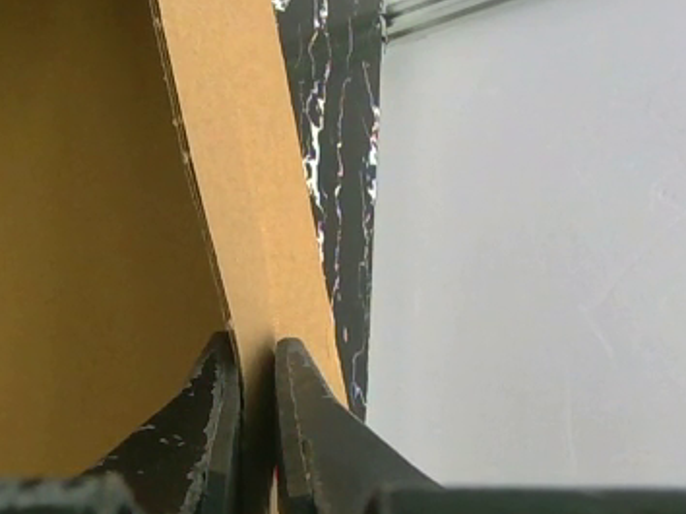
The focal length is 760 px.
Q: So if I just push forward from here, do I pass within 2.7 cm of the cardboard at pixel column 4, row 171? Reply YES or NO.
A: NO
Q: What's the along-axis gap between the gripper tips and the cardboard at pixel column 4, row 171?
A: 5.8 cm
